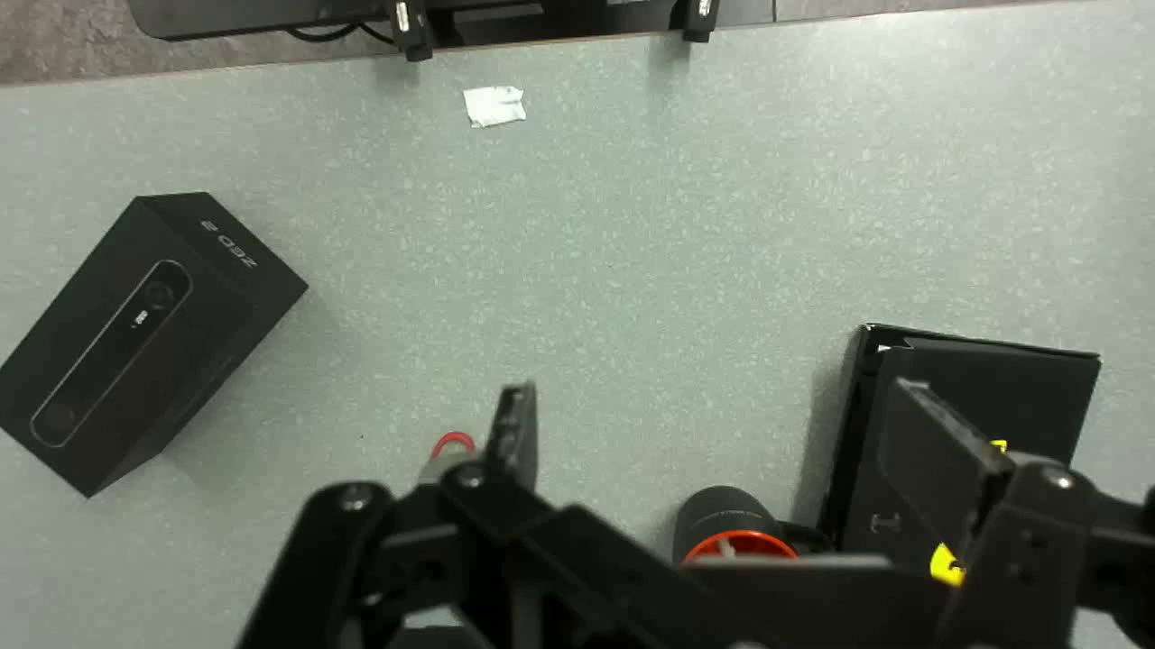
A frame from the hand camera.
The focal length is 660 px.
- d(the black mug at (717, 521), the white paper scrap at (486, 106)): 329 mm
